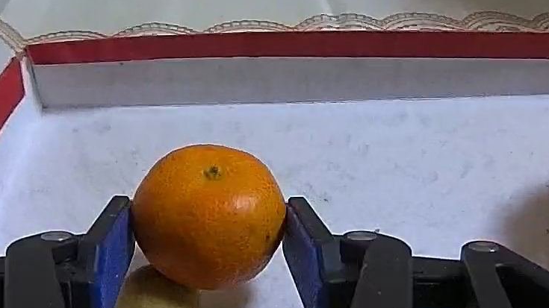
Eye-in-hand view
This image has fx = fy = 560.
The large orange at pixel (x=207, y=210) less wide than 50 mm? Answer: yep
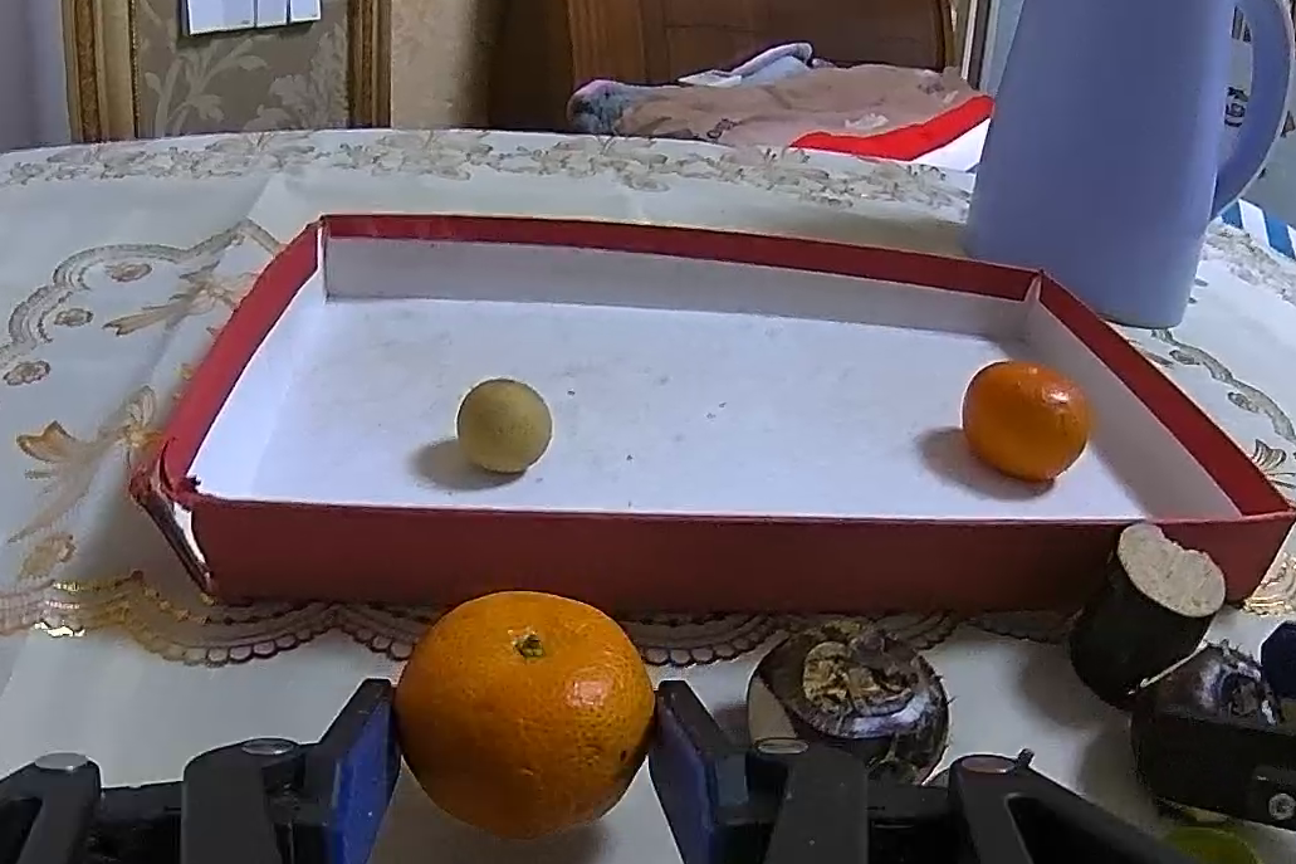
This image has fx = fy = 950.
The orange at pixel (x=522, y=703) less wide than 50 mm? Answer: yep
